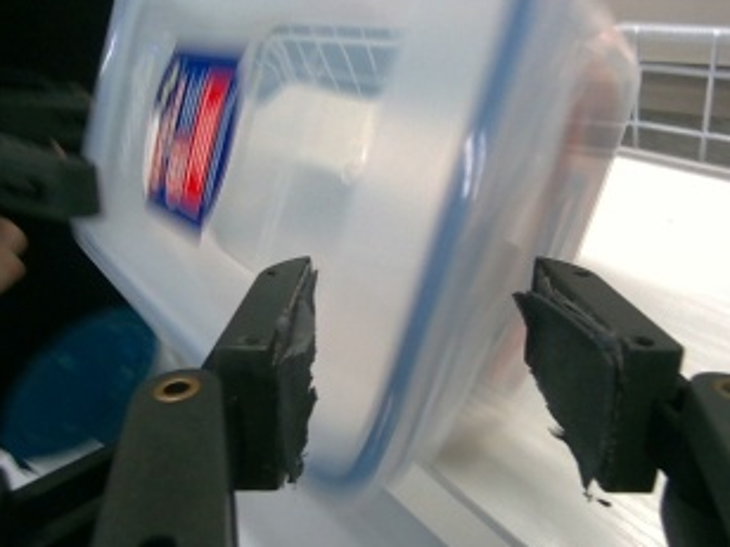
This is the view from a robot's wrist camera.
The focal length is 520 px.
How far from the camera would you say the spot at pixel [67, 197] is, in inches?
7.7 in or so.

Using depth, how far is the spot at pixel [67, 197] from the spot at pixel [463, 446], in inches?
About 10.8 in.

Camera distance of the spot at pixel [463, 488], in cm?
About 32.7 cm.

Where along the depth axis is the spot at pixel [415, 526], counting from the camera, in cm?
About 33.6 cm.

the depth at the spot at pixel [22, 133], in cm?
Its depth is about 24.5 cm.

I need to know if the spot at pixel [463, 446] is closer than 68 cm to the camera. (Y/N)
Y

